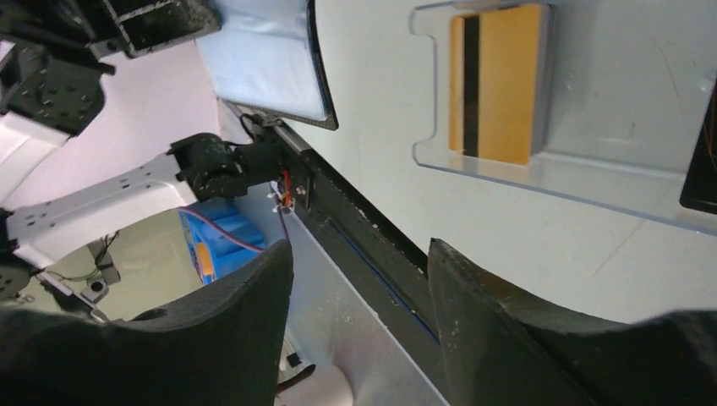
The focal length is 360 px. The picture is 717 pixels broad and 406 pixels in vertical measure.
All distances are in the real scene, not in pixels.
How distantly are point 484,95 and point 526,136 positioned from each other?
0.120 ft

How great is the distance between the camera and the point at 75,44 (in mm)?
302

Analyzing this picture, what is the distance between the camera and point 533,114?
0.203 metres

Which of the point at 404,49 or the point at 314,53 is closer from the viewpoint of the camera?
the point at 314,53

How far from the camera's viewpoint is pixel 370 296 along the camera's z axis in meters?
0.462

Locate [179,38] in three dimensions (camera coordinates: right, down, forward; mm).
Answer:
(-116, -106, 230)

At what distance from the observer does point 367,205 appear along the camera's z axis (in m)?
0.424

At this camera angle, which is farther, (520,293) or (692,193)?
(692,193)

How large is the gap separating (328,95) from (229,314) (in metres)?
0.169

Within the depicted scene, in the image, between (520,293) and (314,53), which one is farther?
(314,53)

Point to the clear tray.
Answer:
(626, 101)

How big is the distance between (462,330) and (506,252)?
0.210 meters

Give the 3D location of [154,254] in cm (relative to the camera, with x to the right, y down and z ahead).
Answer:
(-73.2, 17.5, 127.7)

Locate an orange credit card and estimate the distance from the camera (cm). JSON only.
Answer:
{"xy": [502, 80], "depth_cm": 20.9}

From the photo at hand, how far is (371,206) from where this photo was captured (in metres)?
0.418

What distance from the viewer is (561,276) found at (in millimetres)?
248

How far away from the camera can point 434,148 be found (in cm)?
31.2

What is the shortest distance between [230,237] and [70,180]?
13.14 inches

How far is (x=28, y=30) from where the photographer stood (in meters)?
0.282
